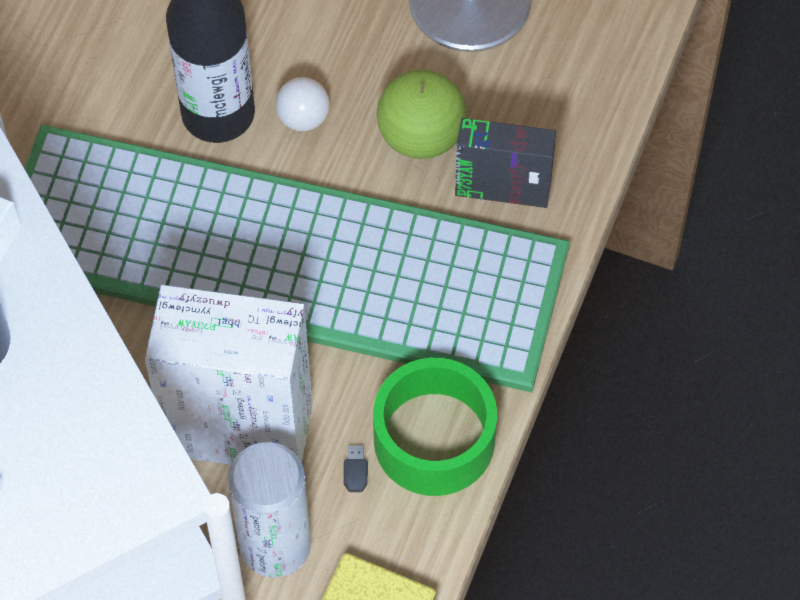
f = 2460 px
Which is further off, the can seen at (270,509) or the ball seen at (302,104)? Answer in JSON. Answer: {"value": "ball"}
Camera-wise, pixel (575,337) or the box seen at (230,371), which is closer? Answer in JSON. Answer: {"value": "box seen at (230,371)"}
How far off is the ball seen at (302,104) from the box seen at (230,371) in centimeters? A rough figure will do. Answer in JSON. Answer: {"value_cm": 32}
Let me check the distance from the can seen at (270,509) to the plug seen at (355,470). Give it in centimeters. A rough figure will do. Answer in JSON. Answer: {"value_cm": 16}
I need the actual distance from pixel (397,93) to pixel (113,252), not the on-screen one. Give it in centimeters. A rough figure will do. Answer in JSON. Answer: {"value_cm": 25}
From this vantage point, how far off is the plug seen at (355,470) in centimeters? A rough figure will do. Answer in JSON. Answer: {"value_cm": 184}
